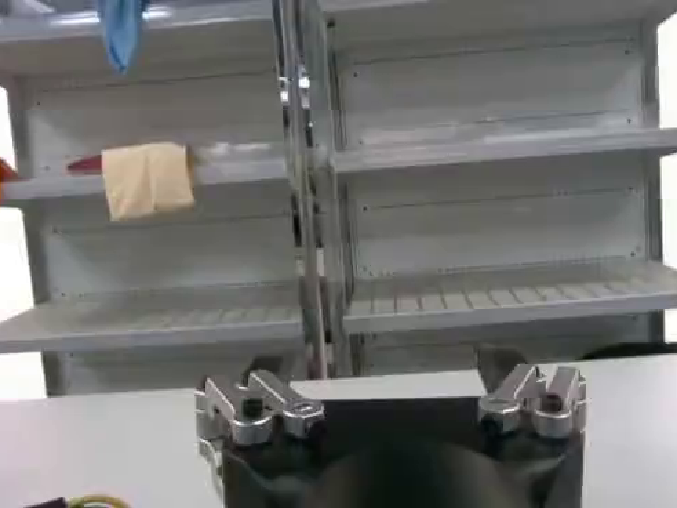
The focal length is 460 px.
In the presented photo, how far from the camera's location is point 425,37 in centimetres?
127.8

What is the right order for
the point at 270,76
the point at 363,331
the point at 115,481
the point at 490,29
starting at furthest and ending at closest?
the point at 270,76
the point at 490,29
the point at 363,331
the point at 115,481

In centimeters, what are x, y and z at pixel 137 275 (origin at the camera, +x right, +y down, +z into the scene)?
(-62.7, 6.8, 148.2)

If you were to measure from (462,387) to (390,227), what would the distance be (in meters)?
0.89

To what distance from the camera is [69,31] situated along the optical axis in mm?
1068

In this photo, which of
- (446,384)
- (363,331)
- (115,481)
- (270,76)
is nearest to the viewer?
(115,481)

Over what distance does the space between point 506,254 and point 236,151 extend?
2.710 feet

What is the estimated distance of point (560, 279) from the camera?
118.0 cm

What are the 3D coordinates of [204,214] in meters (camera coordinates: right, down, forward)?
(-0.405, -0.119, 1.434)

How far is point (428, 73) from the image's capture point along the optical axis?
1.33 metres

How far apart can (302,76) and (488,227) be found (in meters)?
0.74

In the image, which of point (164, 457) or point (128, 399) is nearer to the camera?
point (164, 457)

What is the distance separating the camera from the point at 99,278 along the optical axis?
149.4 cm

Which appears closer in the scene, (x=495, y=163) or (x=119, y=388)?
(x=495, y=163)

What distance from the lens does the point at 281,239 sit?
4.666ft

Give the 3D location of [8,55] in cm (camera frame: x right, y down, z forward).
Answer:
(-80.9, -48.7, 119.8)

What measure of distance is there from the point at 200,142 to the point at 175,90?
16.8 cm

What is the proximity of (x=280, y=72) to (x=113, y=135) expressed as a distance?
812mm

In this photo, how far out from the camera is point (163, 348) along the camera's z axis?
4.851 ft

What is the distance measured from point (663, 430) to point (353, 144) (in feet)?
3.71

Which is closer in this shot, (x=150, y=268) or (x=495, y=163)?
(x=495, y=163)

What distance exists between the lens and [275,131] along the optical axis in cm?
141.2

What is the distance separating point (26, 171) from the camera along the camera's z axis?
58.31 inches
